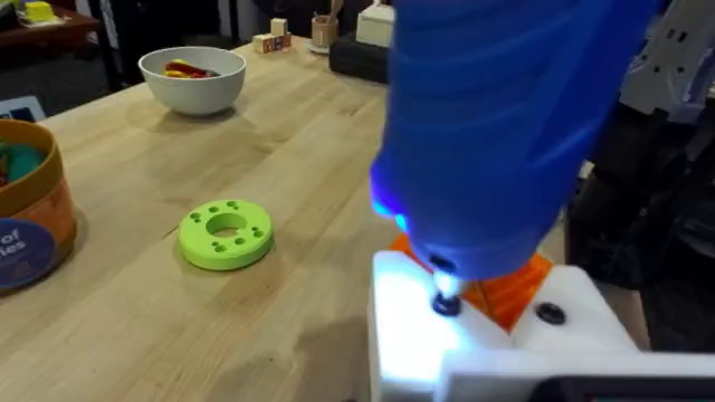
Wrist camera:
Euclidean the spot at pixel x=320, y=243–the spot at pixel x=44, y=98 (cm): 299
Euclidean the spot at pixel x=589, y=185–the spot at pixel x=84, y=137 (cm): 63
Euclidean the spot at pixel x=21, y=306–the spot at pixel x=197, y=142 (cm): 29
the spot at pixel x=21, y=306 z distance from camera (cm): 33
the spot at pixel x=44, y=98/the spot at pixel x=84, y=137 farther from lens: spot at pixel x=44, y=98
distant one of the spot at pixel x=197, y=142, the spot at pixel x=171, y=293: spot at pixel x=197, y=142
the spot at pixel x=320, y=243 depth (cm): 42
